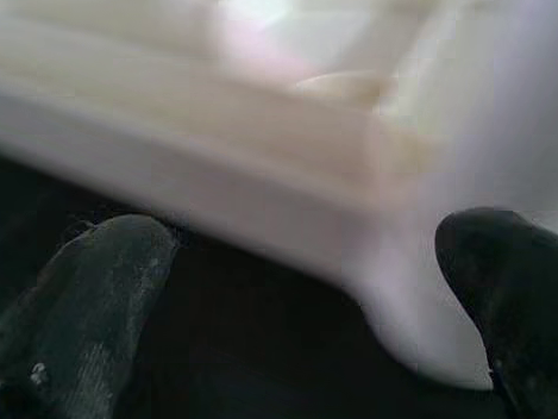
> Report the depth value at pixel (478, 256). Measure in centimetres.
Pixel (478, 256) sits about 8.7 cm away.
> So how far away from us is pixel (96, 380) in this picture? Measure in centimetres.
Close to 6.8 cm.
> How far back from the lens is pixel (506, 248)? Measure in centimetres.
I'd estimate 8.4 cm.
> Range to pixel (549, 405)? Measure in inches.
I'd estimate 2.7 in.
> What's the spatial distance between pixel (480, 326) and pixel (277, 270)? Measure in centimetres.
Roughly 8.3 cm.
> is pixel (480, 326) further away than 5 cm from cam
Yes.
